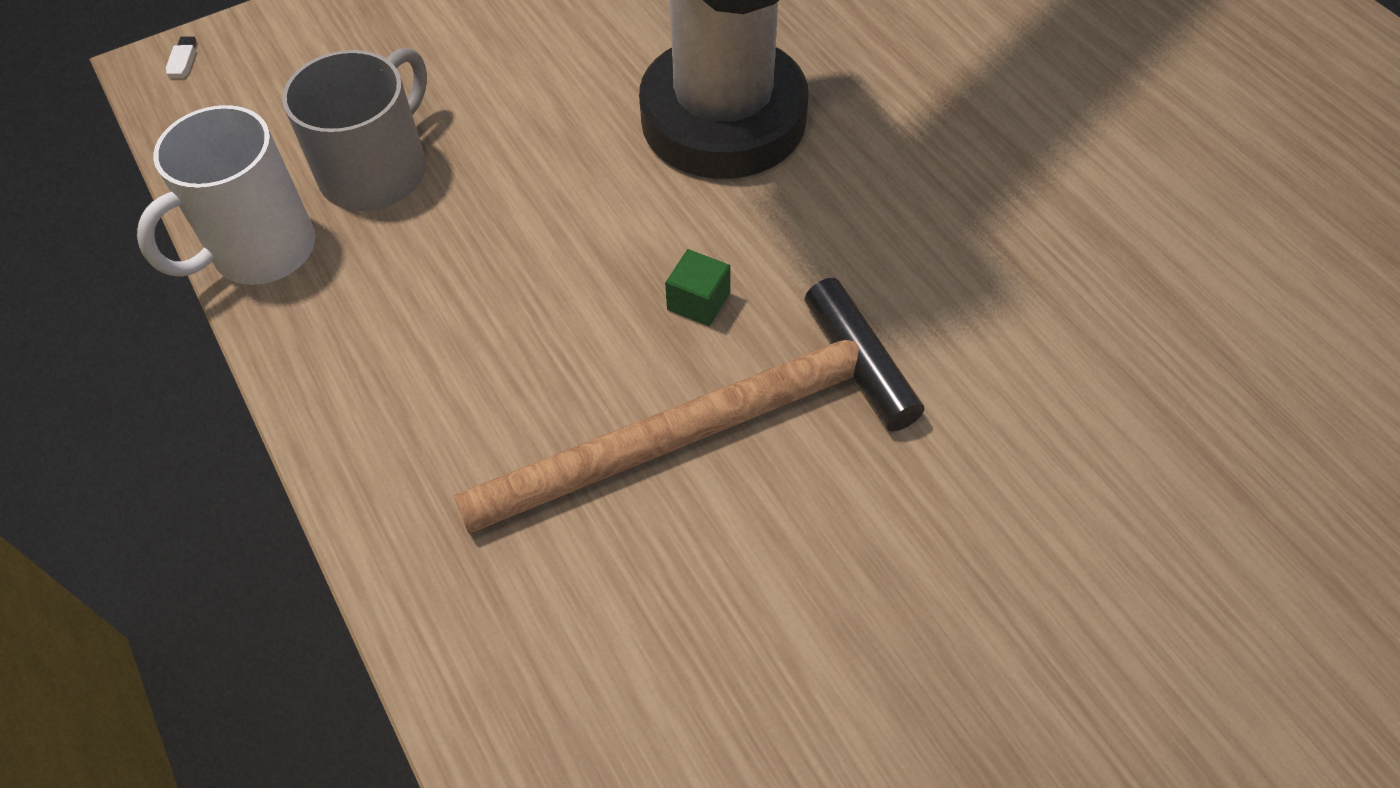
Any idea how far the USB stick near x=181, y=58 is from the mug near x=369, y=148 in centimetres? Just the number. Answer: 24.9
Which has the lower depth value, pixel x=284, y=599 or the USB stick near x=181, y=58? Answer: USB stick near x=181, y=58
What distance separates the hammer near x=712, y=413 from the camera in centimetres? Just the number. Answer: 69.3
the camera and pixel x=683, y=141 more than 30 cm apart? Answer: yes
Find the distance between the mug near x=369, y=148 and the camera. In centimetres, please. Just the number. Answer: 77.4
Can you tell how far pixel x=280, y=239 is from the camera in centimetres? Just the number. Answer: 76.3
